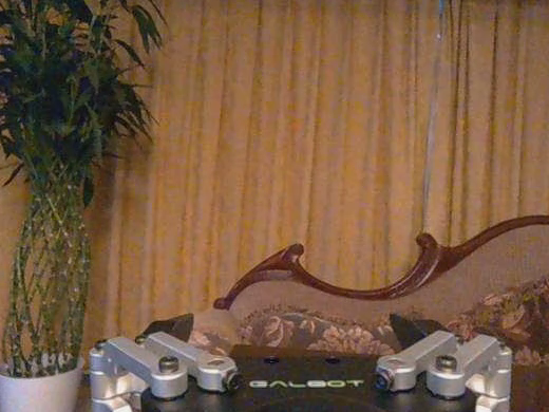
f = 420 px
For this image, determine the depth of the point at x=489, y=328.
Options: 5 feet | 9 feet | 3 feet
5 feet
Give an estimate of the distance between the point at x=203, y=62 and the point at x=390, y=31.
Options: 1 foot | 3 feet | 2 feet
3 feet
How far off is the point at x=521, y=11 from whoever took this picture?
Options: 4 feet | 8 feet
8 feet
